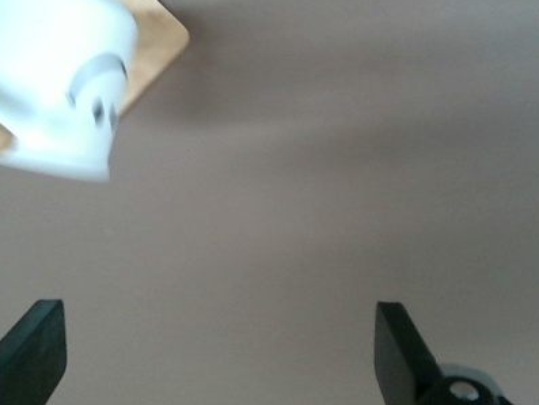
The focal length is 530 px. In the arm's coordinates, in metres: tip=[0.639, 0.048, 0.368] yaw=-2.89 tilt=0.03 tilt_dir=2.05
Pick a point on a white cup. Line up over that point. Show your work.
White cup: pixel (40, 42)
Where the gripper would land: (242, 151)
Offset right in the picture ≈ -0.083 m
Offset up in the picture ≈ 0.095 m
Picture right, in the arm's axes = (cos(yaw), sin(yaw)) = (cos(-2.89), sin(-2.89)) = (-0.969, -0.249)
Picture up, in the arm's axes = (-sin(yaw), cos(yaw)) = (0.249, -0.969)
Move = offset right × picture right + offset up × picture up = -0.083 × (-0.969, -0.249) + 0.095 × (0.249, -0.969) = (0.104, -0.071) m
Goal = tip + move = (0.639, 0.048) + (0.104, -0.071) = (0.743, -0.023) m
Length of the move = √(0.104² + (-0.071)²) = 0.126 m
Lined up before the move (within 0.02 m)? 0.126 ≥ 0.02, so no
